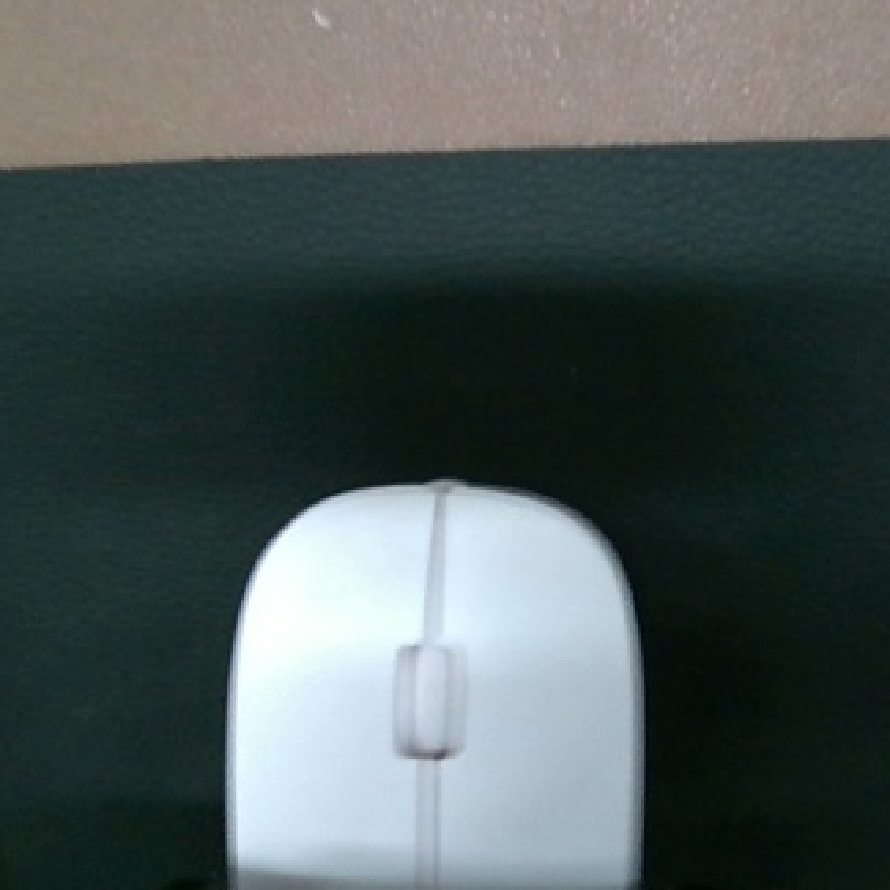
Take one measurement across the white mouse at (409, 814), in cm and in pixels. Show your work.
True size ≈ 5.8 cm
Edges: (231, 814), (639, 814)
Size in pixels = 639 - 231 = 408 px
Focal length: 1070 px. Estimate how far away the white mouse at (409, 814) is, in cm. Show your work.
Distance from the camera = focal length * true size / size in pixels = 1070 * 5.8 / 408 = 15.2 cm
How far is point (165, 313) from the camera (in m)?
0.15
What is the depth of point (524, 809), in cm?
15.2
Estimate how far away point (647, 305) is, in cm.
14.7
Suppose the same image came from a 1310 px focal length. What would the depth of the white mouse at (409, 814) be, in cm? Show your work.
Distance from the camera = focal length * true size / size in pixels = 1310 * 5.8 / 408 = 18.6 cm
